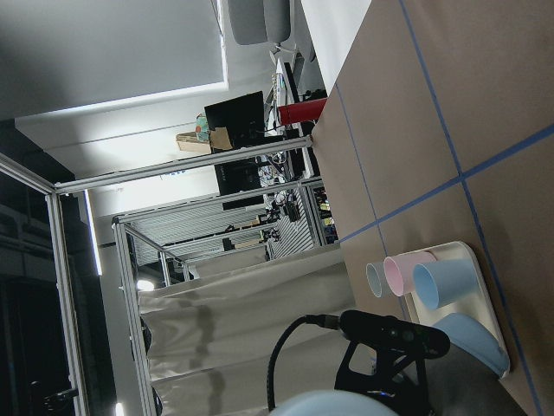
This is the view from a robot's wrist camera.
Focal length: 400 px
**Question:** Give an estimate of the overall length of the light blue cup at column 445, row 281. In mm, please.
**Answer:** 95 mm

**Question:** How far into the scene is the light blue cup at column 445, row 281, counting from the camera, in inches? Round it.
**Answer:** 24 in

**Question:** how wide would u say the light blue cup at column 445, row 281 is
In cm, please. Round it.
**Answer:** 7 cm

